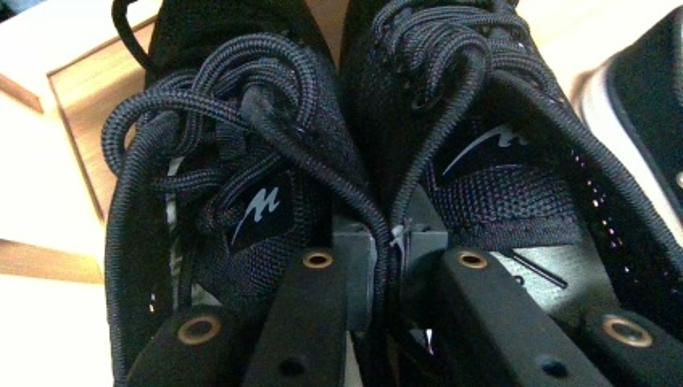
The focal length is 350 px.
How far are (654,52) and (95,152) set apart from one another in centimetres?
31.9

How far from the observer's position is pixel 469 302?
0.061 m

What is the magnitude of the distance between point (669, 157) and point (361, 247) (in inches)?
6.80

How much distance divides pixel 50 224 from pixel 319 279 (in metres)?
0.236

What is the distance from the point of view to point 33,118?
24.2 cm

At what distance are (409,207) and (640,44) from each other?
17.5cm

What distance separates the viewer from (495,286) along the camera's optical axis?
0.065 metres

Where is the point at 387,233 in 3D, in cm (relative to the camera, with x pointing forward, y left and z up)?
(8.0, -1.0, -0.9)

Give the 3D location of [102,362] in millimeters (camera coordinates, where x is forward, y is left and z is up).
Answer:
(190, 132, -92)

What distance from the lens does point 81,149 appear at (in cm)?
23.0

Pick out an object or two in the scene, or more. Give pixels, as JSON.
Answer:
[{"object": "black laces", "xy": [242, 121]}, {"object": "tongue", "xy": [263, 212]}]

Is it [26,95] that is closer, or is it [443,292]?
[443,292]

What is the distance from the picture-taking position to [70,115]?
240mm

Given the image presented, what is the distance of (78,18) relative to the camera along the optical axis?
0.891 feet

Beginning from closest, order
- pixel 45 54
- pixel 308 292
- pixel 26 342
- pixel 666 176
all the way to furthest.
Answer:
1. pixel 308 292
2. pixel 666 176
3. pixel 26 342
4. pixel 45 54

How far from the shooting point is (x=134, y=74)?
247mm

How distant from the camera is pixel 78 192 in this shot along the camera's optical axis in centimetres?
21.7

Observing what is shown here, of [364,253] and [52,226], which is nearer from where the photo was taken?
[364,253]
